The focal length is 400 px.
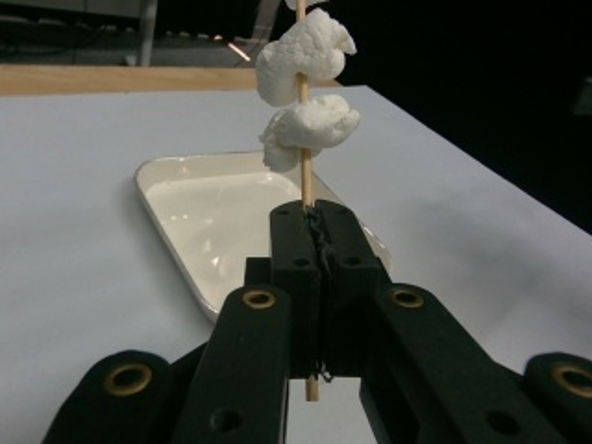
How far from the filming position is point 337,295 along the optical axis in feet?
0.259

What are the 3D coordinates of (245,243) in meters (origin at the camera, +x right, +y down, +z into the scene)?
(-0.035, 0.015, 0.276)

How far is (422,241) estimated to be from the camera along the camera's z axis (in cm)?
36.1

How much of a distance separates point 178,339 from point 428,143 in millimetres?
448

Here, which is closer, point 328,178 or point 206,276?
point 206,276

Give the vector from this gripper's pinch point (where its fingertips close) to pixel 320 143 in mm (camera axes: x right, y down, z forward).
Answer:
(4, -26, -20)

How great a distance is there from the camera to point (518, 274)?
0.376 m

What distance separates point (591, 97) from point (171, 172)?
31.0cm

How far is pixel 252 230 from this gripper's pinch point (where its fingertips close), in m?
0.178

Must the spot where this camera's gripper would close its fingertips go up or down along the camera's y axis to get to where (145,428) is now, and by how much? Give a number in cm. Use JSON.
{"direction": "down", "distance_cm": 1.8}

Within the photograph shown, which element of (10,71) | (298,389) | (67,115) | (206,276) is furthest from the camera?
(10,71)

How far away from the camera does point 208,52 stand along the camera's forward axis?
216.3 cm

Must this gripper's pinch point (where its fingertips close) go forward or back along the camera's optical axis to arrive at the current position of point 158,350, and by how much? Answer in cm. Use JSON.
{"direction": "forward", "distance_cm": 8.4}

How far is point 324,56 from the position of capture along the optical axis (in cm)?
9.9

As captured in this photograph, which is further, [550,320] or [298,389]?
[550,320]

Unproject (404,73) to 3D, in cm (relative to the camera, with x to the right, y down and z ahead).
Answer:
(26.1, -36.1, 99.0)

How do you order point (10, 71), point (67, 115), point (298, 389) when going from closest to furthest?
point (298, 389), point (67, 115), point (10, 71)

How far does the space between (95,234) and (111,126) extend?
129 mm

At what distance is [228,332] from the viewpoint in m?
0.063

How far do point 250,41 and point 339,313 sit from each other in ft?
8.690

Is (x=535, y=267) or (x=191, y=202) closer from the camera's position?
(x=191, y=202)

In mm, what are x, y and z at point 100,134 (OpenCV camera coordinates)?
(-158, -71, 314)

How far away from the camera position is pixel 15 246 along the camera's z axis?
8.29 inches

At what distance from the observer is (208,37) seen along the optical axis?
225.5 cm

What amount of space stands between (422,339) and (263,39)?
2.721m

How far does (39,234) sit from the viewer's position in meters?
0.222

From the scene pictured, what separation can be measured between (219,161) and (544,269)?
1.070 feet
